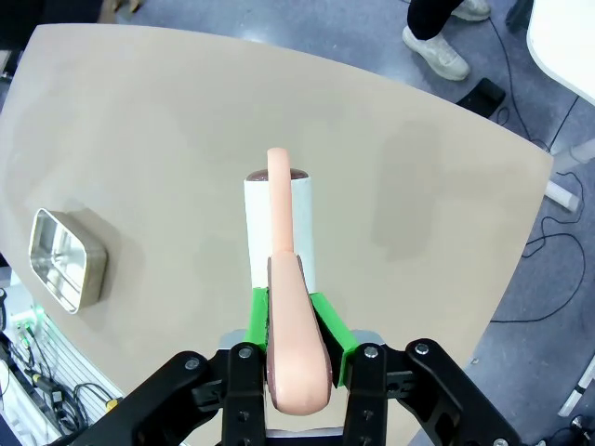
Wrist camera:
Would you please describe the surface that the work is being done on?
It is a plain beige tabletop with curved edges, standing over a grey floor.

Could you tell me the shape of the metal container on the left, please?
Rectangular with rounded corners

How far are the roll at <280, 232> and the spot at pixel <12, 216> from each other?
Just about 31.7 inches.

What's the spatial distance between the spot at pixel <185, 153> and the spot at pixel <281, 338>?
About 15.3 inches apart.

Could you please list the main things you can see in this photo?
I can see a pinkish long-handled object held in a black and green gripper, a white roll, a metal tray, a table, cables and a person's shoes.

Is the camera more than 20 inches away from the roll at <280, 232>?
no

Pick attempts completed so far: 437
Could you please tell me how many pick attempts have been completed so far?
So far, 437 pick attempts have been completed.

